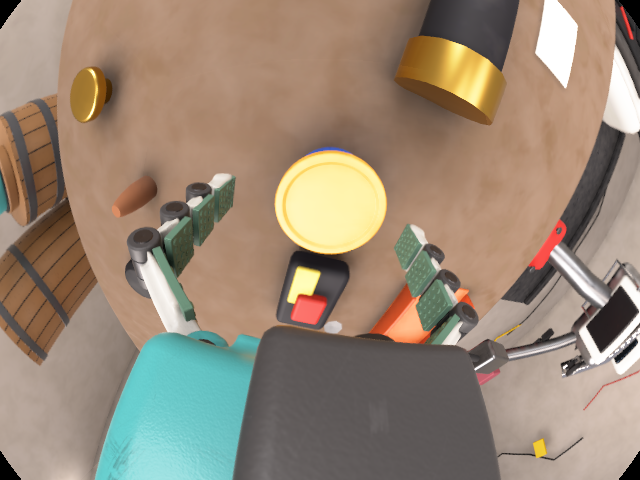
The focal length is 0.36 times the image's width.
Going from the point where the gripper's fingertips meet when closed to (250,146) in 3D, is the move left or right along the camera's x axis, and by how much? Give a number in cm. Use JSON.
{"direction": "left", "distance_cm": 5.6}

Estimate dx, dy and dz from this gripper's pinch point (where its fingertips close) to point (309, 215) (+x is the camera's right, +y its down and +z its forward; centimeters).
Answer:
(-0.7, 0.1, 0.2)

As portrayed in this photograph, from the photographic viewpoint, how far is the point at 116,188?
0.614 feet

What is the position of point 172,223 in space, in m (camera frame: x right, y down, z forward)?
(-0.062, -0.007, 0.083)

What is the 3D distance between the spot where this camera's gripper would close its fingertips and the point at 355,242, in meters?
0.033

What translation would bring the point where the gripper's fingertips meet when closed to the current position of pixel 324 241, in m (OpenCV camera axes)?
(0.003, 0.018, 0.013)

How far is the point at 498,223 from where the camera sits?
20.2 centimetres

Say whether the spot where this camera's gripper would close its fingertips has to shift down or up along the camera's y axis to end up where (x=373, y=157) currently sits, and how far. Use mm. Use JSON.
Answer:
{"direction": "up", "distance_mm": 49}

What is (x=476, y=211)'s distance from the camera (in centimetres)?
19.5

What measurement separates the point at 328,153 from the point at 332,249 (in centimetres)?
6.8

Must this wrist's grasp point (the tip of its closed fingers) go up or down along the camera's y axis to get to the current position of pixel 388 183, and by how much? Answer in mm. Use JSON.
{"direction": "up", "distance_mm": 30}

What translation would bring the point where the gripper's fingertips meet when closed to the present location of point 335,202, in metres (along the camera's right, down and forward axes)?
(0.009, -0.006, -0.004)

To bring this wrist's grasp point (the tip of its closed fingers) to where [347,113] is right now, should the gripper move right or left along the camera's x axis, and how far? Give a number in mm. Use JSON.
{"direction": "right", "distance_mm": 20}

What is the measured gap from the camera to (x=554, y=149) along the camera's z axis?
0.144 m

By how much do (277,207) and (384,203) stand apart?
6.8 cm

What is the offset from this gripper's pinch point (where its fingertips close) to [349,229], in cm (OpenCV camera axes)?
(2.0, 1.0, 0.7)

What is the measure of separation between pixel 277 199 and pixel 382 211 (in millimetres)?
68

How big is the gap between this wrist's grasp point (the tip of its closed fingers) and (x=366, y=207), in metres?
0.030

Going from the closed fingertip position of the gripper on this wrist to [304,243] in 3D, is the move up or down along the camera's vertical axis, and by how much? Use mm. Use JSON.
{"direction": "down", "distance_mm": 20}

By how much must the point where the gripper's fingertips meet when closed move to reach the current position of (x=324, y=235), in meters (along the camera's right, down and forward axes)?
(0.003, 0.014, 0.010)
